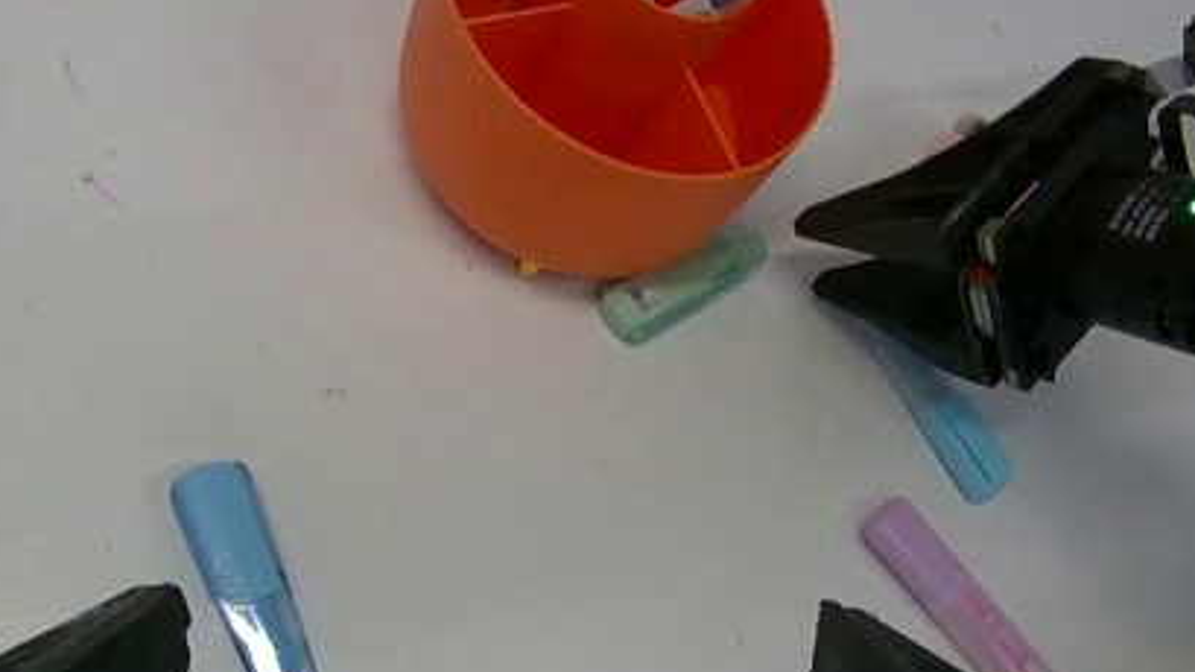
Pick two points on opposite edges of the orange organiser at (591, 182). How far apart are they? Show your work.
Physical size ≈ 15.6 cm
Opposite edges: (401, 60), (831, 67)
Apparent size = √((831 - 401)² + (67 - 60)²) = 430 px
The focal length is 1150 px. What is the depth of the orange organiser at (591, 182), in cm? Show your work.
Distance from the camera = focal length × physical size / apparent size = 1150 × 15.6 / 430 = 41.7 cm
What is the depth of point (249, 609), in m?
0.368
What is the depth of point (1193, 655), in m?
0.508
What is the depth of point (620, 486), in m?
0.439
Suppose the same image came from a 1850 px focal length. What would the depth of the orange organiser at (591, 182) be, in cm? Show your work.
Distance from the camera = focal length × physical size / apparent size = 1850 × 15.6 / 430 = 67.1 cm
